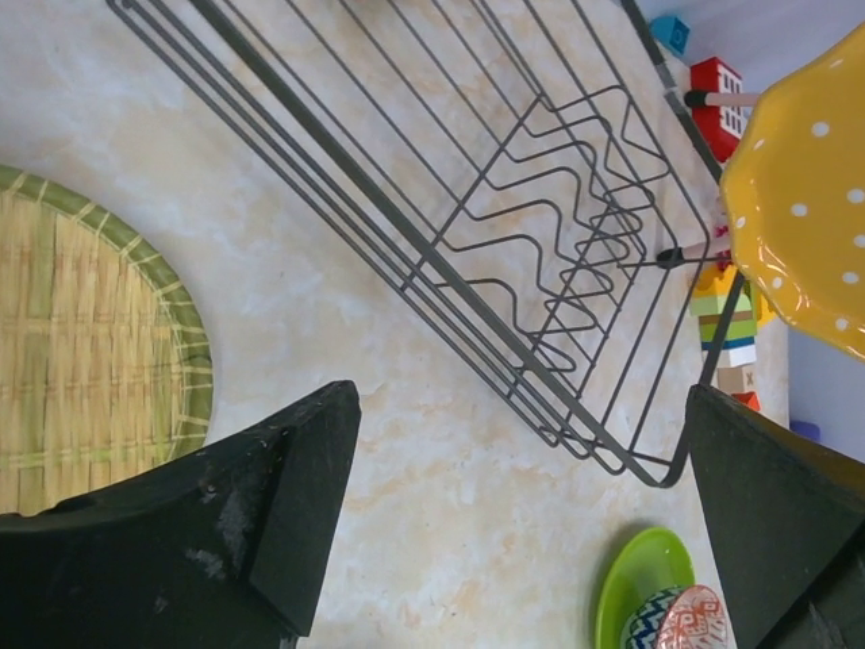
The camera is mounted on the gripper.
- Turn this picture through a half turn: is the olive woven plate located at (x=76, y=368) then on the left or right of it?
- Right.
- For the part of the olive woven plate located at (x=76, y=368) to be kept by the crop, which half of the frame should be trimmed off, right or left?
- Right.
